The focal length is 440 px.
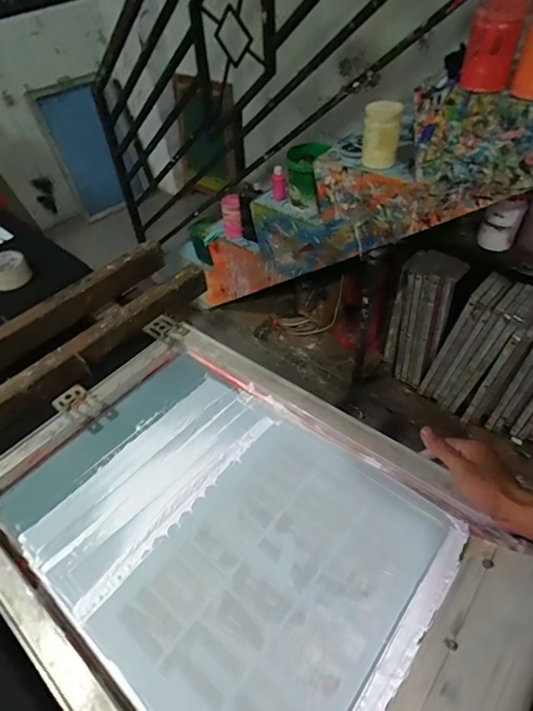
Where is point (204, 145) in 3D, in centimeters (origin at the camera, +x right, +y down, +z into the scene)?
(-24.8, -83.5, 174.9)

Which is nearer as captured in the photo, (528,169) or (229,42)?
(528,169)

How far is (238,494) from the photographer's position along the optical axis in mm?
601

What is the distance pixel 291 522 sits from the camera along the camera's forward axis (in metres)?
0.567

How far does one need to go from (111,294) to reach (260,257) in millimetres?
848

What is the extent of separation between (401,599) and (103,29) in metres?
2.820

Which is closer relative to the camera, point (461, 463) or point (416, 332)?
point (461, 463)

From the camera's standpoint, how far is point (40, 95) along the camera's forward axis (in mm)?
2336

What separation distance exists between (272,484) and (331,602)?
0.527 ft

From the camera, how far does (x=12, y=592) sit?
0.513 m

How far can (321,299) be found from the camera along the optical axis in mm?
1841

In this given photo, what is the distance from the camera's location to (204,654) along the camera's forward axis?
1.567ft

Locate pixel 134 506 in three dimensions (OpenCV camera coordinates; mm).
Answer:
(-180, 206, 598)

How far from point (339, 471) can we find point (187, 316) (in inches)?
66.24

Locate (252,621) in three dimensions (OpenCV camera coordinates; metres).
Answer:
(-0.016, 0.300, 0.495)

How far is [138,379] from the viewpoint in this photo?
0.754 metres

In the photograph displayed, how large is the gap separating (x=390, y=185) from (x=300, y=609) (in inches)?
39.42

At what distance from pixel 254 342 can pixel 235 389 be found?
1.368 meters

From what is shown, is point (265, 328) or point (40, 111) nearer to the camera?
point (265, 328)

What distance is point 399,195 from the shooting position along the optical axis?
112.8cm

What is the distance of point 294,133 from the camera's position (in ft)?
4.206

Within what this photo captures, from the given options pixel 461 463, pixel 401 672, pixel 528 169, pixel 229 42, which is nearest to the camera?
pixel 401 672

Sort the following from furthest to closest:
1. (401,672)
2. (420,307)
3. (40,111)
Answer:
(40,111), (420,307), (401,672)
